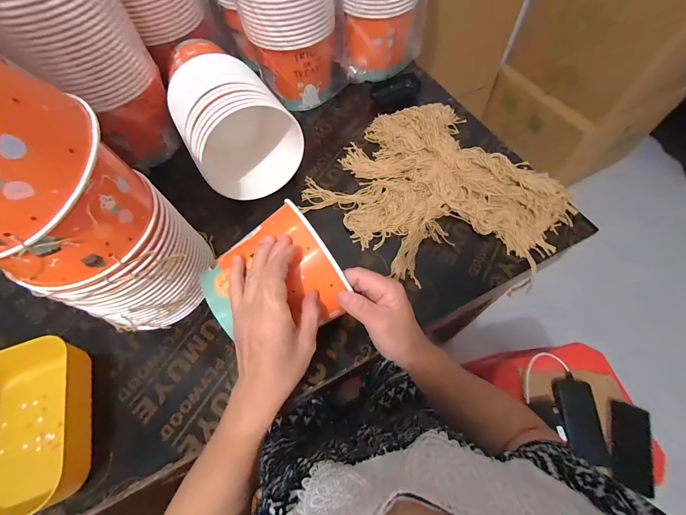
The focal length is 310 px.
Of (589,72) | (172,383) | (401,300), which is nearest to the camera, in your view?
(401,300)

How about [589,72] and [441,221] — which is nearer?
[441,221]

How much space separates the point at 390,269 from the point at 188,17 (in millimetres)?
584

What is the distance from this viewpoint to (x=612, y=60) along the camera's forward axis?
970 millimetres

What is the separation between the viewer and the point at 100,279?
31.4 cm

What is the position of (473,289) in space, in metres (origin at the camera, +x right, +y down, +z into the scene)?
(0.198, 0.048, 0.463)

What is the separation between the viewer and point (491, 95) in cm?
135.8

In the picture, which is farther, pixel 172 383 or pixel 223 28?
pixel 223 28

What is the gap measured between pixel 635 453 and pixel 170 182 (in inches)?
43.34

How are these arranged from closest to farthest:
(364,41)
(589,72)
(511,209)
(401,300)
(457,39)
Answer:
1. (401,300)
2. (511,209)
3. (364,41)
4. (589,72)
5. (457,39)

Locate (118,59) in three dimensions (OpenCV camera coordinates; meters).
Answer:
(-0.329, -0.290, 0.448)

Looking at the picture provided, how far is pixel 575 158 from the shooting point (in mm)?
1308

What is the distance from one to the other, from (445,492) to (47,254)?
1.293 feet

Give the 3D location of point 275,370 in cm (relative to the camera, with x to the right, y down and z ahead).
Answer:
(-6.0, 10.0, 27.1)

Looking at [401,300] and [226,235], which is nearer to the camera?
[401,300]

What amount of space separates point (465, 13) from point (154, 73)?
1.24 metres

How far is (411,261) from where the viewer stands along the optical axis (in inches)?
18.62

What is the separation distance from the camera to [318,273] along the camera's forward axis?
0.33 metres

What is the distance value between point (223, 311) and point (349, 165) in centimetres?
36.5

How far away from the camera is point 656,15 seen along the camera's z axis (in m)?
0.82

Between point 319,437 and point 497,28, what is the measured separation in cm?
152.3

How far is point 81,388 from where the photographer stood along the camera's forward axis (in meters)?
0.39

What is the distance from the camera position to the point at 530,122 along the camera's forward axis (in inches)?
51.59
